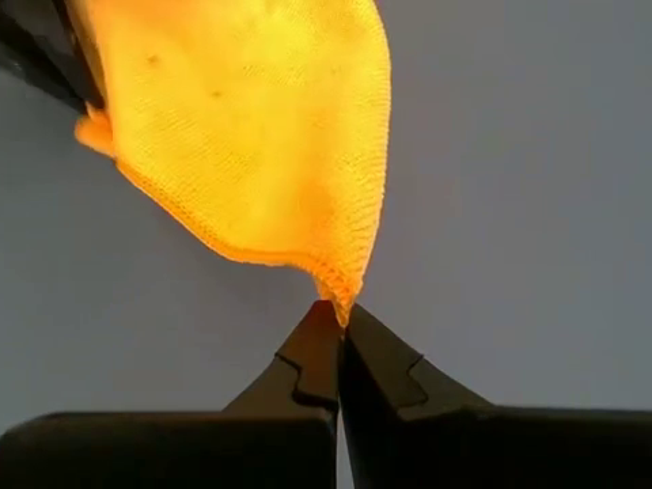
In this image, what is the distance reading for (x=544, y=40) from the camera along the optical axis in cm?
28.0

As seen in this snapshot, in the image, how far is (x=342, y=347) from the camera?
0.273 ft

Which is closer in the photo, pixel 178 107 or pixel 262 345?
pixel 178 107

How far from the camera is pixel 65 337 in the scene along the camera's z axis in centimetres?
23.6

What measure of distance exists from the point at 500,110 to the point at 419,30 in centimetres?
7.0

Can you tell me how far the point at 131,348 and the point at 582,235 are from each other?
264 mm

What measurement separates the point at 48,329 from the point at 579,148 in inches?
12.83

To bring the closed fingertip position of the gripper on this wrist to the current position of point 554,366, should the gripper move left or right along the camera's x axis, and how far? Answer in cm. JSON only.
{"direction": "right", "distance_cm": 12.3}

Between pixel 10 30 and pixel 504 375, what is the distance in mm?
295

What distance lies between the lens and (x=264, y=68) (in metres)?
0.174

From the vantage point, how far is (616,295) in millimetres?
258

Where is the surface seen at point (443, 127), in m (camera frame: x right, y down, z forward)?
(0.069, -0.070, 0.268)

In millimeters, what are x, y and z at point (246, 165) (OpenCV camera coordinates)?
(-32, -31, 172)

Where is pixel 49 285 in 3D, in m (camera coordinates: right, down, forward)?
(-0.160, 0.024, 0.239)

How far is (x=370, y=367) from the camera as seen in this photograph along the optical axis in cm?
7.2

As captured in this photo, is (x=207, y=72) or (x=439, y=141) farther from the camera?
(x=439, y=141)

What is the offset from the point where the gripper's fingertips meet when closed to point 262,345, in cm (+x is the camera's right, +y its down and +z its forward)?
(-3.7, 3.7, 13.3)

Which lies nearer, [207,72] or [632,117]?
[207,72]

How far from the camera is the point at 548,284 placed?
257 mm

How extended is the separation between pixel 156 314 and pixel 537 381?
0.698ft

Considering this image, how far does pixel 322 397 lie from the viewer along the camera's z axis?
2.40 inches

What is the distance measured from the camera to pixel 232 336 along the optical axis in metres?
0.242

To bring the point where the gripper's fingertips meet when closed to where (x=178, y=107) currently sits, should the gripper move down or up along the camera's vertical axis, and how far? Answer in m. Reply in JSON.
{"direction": "up", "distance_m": 0.076}

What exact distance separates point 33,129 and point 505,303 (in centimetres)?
29.5

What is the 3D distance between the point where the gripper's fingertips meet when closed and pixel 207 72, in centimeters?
12.3
